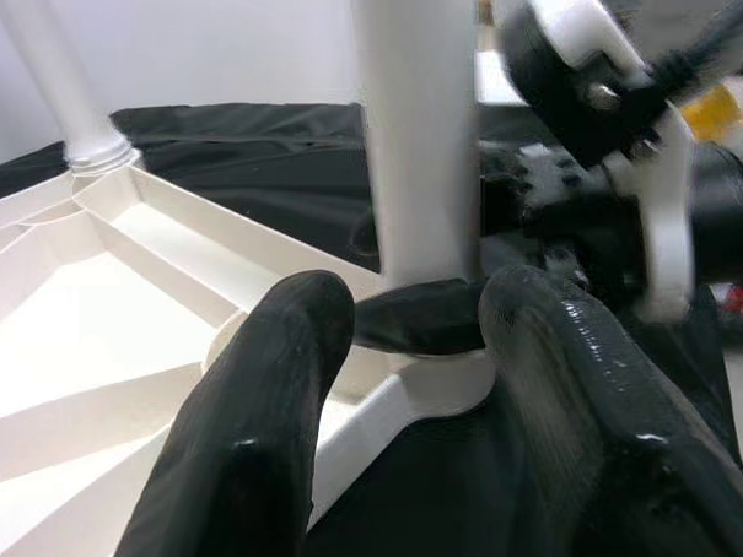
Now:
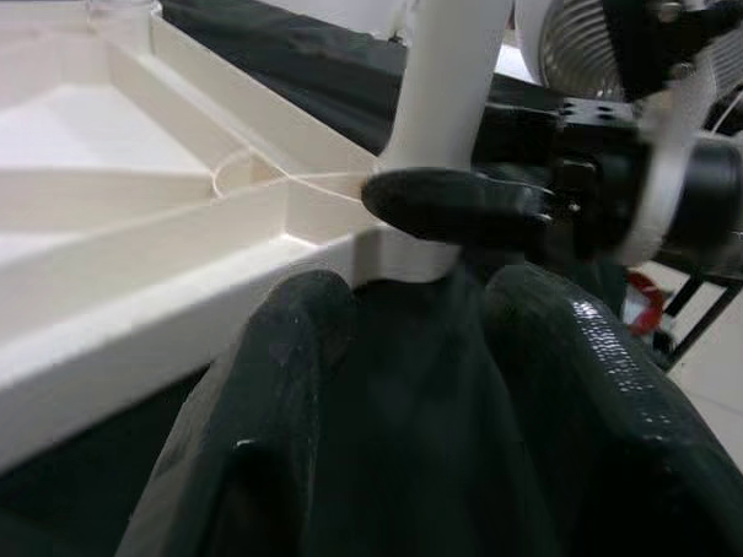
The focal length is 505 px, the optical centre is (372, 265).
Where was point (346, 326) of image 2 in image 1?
on the gripper
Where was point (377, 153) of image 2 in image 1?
[379, 272]
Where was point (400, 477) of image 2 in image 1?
out of view
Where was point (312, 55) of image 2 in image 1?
[300, 153]
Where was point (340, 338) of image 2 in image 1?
on the gripper
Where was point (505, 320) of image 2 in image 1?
on the gripper
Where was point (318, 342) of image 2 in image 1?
on the gripper
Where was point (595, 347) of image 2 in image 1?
on the gripper
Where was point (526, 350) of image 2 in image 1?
on the gripper
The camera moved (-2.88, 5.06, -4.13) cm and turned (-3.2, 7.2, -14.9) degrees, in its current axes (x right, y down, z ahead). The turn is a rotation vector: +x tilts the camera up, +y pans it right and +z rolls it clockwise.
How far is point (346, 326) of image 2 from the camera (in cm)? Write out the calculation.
In image 1: it moves with the camera, so can't triangulate
Estimated depth ≈ 9.4 cm
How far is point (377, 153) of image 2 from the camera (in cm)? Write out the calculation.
In image 1: (379, 272)
Lens distortion: small
Corrected for the turn = (379, 272) rotated by (3.2, -7.2, 14.9) degrees = (318, 237)
Shift in y = 237 − 153 = 84 px
Pixels from centre = 237 − 265 = -28 px
Depth = (focal length × move down − pixels from centre × move ahead) ÷ shift = (505 × 5.06 − (-28) × (-4.13)) ÷ 84 = (2555.3 − 115.64) ÷ 84 = 2439.66 ÷ 84 = 29.0 cm
